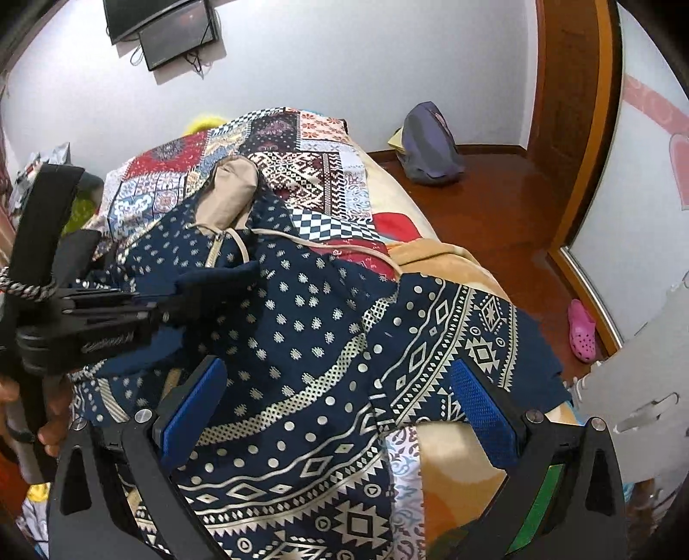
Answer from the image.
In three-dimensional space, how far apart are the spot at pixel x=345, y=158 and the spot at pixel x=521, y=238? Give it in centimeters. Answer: 93.9 centimetres
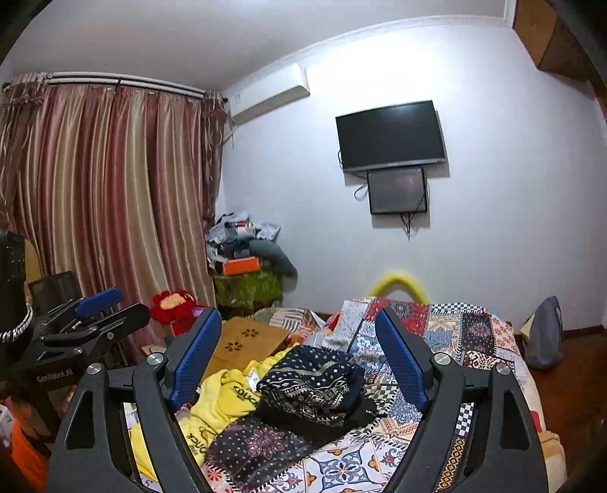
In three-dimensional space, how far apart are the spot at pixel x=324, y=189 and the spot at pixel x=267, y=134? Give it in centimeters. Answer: 79.4 centimetres
